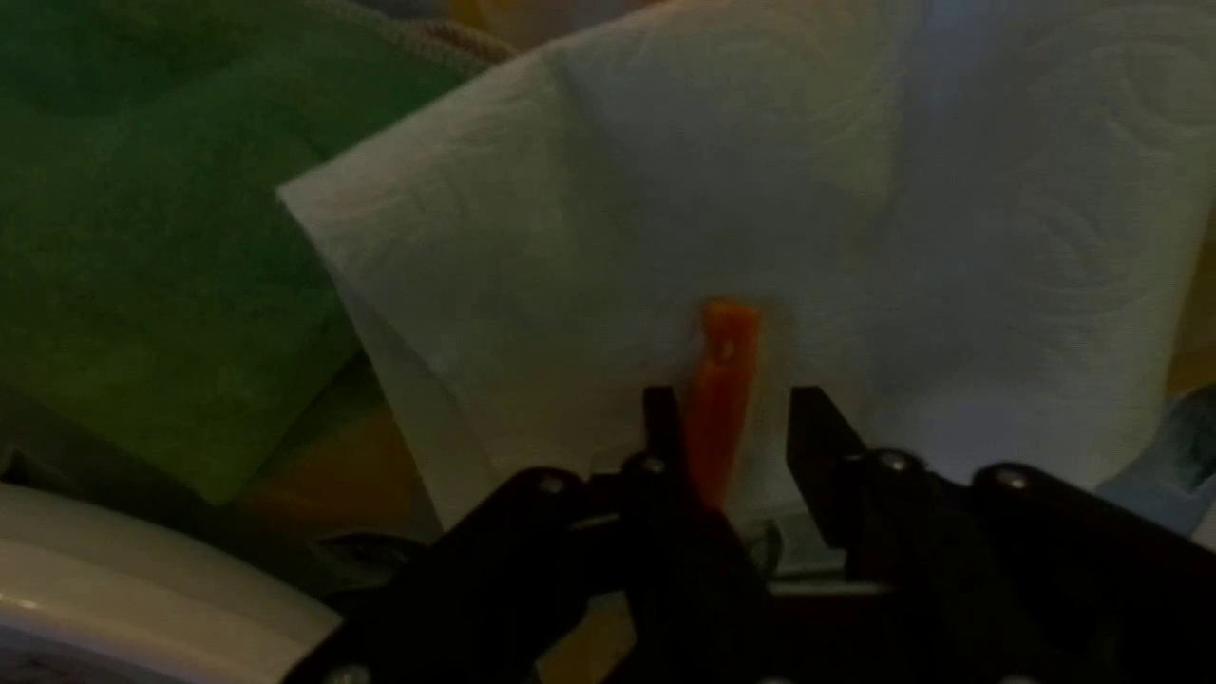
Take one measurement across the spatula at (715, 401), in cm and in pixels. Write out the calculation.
Physical size ≈ 1.4 cm
Opposite edges: (685, 395), (747, 409)
Size in pixels = √((747 - 685)² + (409 - 395)²) = 64 px
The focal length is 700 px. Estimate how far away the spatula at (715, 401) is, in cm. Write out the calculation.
Depth = focal length · physical size / size in pixels = 700 · 1.4 / 64 = 15.3 cm
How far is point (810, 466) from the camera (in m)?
0.15
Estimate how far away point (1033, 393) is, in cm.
15.5
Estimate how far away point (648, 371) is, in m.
0.15
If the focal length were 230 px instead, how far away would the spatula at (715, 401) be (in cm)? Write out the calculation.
Depth = focal length · physical size / size in pixels = 230 · 1.4 / 64 = 5.0 cm
